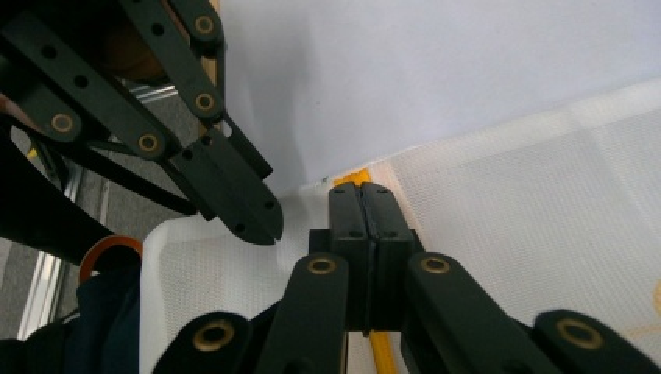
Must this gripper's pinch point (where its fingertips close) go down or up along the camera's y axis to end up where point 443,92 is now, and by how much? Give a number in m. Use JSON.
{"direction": "up", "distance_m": 0.046}

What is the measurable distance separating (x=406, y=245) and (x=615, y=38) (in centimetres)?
13.9

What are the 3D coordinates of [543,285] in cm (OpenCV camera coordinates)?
(6.5, 3.0, 10.2)

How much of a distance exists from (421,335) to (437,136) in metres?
0.09

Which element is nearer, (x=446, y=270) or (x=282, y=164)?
(x=446, y=270)

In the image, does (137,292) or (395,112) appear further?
(137,292)

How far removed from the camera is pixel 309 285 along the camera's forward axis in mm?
61

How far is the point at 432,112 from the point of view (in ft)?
0.46

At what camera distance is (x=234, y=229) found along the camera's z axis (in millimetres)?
107

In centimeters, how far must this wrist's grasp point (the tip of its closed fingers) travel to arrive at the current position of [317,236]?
3.0

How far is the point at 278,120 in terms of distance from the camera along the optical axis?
152mm

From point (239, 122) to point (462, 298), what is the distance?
127 millimetres

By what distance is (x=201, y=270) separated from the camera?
0.418 ft

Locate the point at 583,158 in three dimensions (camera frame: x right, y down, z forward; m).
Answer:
(0.088, -0.010, 0.117)

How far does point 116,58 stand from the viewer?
0.11 m

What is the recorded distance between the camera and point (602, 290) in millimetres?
98

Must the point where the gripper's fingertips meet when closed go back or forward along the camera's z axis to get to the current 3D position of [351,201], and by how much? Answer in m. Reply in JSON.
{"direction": "back", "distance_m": 0.023}

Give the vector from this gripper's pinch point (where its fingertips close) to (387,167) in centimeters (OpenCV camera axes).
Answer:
(1.3, -1.4, 1.9)

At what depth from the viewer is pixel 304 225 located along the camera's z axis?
0.385 ft

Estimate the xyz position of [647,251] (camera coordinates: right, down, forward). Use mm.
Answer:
(94, 19, 99)

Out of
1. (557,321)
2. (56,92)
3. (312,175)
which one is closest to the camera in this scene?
(557,321)

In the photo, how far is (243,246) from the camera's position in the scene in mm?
128

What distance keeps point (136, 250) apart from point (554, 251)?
0.932 ft

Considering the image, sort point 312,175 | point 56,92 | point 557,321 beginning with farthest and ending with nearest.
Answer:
point 312,175
point 56,92
point 557,321

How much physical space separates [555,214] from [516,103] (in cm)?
4.8

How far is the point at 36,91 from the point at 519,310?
0.495 ft

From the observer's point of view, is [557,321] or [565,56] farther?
[565,56]
